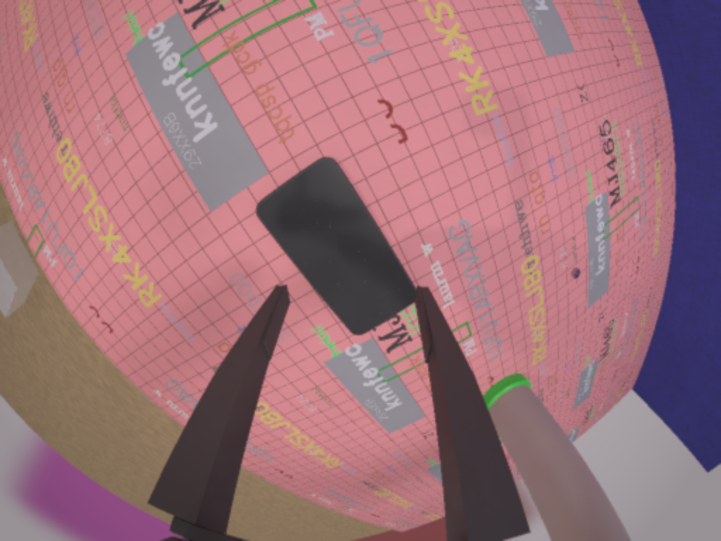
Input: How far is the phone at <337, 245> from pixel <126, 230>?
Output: 19.7 centimetres.
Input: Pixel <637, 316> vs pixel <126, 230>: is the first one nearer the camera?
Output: No.
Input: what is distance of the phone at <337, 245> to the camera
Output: 22.6 centimetres.
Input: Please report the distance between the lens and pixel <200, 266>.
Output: 22.0 centimetres.
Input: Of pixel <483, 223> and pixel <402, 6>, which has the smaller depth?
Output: Pixel <402, 6>.
